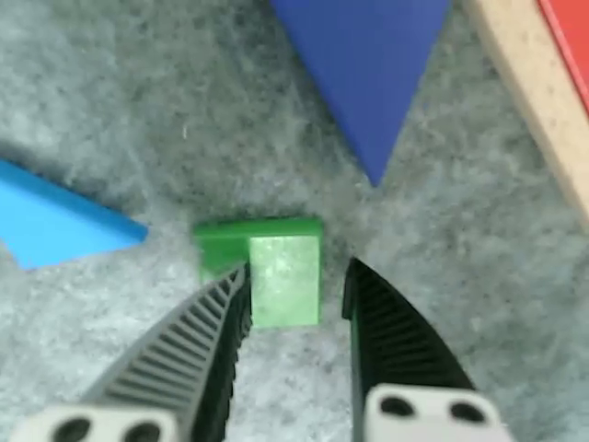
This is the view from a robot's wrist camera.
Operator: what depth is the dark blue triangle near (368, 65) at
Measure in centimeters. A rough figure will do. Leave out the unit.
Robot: 9
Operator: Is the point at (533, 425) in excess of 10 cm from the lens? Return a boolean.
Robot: True
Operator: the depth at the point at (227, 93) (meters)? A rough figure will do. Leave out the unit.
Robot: 0.10
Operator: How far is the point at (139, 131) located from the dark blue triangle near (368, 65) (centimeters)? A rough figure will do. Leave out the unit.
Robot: 6
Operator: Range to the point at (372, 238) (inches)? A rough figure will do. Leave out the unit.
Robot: 5
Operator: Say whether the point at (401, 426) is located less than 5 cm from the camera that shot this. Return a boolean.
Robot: False
